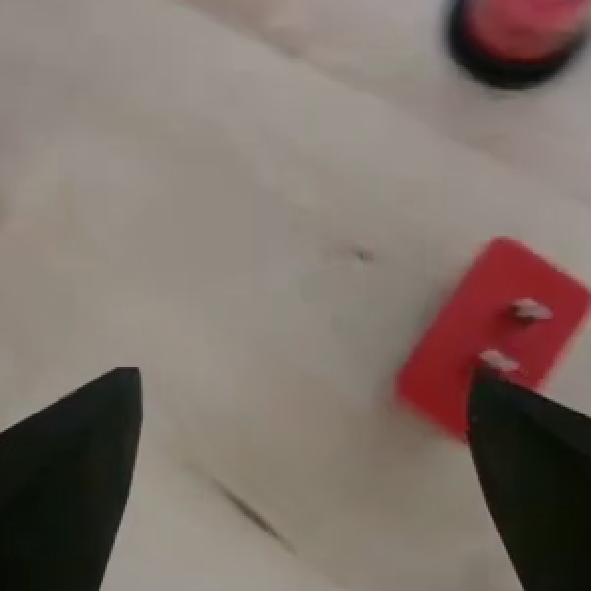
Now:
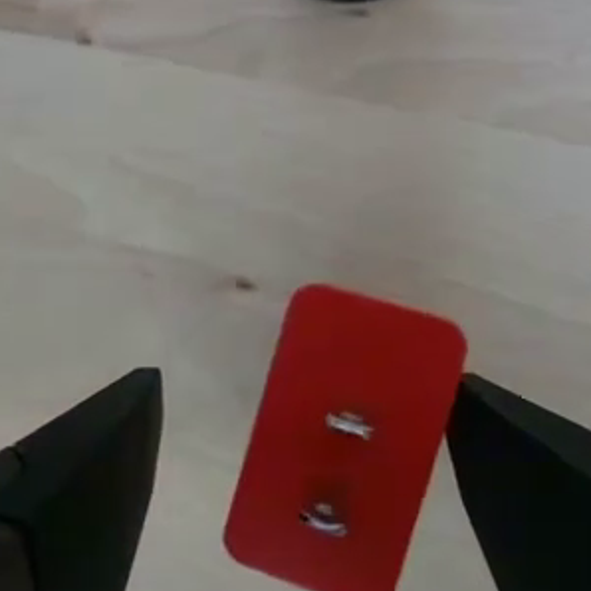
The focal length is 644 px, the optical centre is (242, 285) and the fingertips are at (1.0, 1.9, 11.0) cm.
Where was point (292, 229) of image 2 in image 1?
[408, 224]
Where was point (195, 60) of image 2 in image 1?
[374, 93]
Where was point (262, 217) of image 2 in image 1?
[389, 211]
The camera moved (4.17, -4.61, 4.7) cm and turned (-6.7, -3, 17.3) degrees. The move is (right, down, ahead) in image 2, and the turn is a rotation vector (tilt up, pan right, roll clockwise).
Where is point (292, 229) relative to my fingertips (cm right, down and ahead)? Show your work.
In image 1: (408, 224)
Lens distortion: small
Corrected for the turn = (408, 224) rotated by (6.7, 3, -17.3) degrees = (410, 92)
Disparity in y = 92 − 229 = -137 px
Pixels from centre = 92 − 285 = -193 px
Depth = (focal length × move down − pixels from centre × move ahead) ÷ disparity = (644 × (-4.61) − (-193) × 4.7) ÷ (-137) = (-2968.84 − (-907.1)) ÷ (-137) = -2061.74 ÷ (-137) = 15.0 cm
Right of the camera = (x − centre x) × depth ÷ focal length = (292 − 242) × 15.0 ÷ 644 = 1.2 cm
Down from the camera = (y − centre y) × depth ÷ focal length = (229 − 285) × 15.0 ÷ 644 = -1.3 cm
From the fingertips = (right, down, depth) − fingertips = (1.2, -1.3, 15.0) − (1.0, 1.9, 11.0) = (0.2, -3.2, 4.0) cm
Would closing now pinch that exact spot? no
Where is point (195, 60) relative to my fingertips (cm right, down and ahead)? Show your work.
In image 1: (374, 93)
Lens distortion: small
Corrected for the turn = (374, 93) rotated by (6.7, 3, -17.3) degrees = (337, -32)
Disparity in x = 337 − 195 = 142 px
Pixels from centre = 337 − 242 = 95 px
Depth = (focal length × move right − pixels from centre × move ahead) ÷ disparity = (644 × 4.17 − 95 × 4.7) ÷ 142 = (2685.48 − 446.5) ÷ 142 = 2238.98 ÷ 142 = 15.8 cm
Right of the camera = (x − centre x) × depth ÷ focal length = (195 − 242) × 15.8 ÷ 644 = -1.2 cm
Down from the camera = (y − centre y) × depth ÷ focal length = (60 − 285) × 15.8 ÷ 644 = -5.5 cm
From the fingertips = (right, down, depth) − fingertips = (-1.2, -5.5, 15.8) − (1.0, 1.9, 11.0) = (-2.2, -7.4, 4.8) cm
Would closing now pinch that exact spot? no
